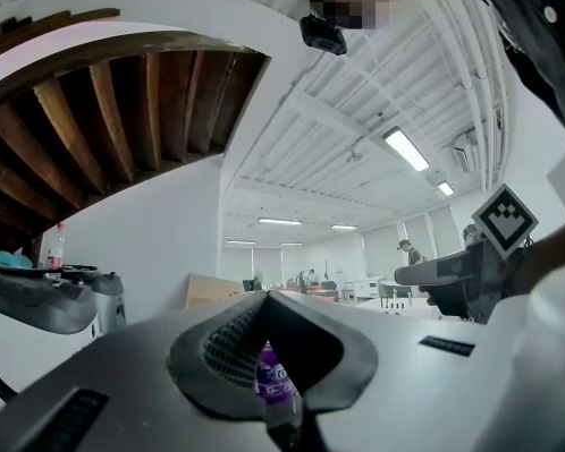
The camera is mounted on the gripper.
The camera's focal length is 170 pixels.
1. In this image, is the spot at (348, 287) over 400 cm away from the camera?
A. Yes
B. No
A
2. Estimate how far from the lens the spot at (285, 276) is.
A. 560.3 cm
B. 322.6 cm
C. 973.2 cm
A
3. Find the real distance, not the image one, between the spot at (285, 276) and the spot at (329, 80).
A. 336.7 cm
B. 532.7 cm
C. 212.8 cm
B
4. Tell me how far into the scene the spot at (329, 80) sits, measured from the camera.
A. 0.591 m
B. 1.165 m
B
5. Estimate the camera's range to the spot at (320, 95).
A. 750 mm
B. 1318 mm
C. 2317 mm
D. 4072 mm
B
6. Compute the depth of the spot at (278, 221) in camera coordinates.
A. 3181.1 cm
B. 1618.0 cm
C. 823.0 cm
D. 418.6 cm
D
